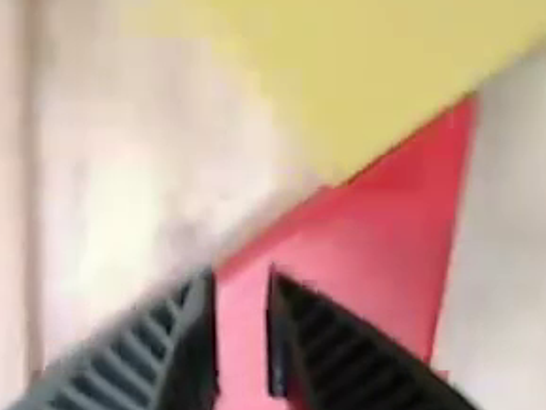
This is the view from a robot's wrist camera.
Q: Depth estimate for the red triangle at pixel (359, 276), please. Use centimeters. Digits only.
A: 14.2
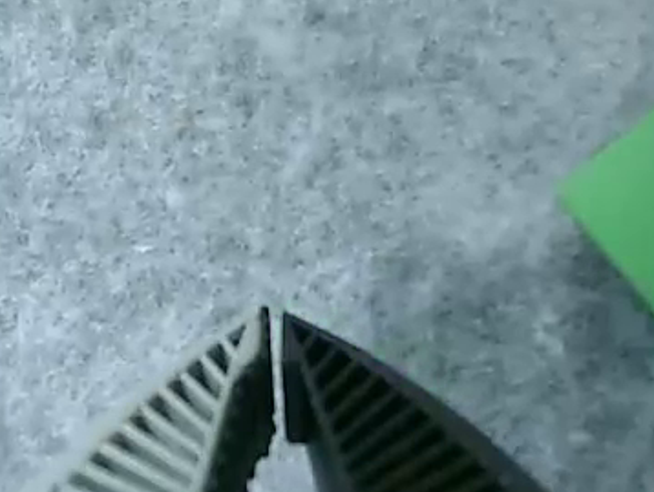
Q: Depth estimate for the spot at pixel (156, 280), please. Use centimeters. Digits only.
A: 16.3
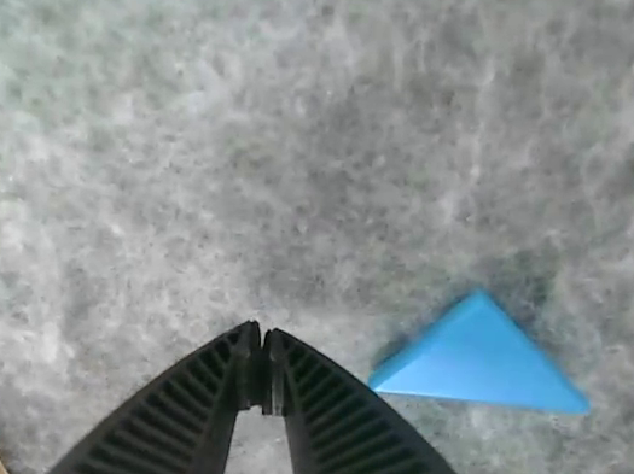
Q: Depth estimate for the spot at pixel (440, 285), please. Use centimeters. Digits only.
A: 12.7
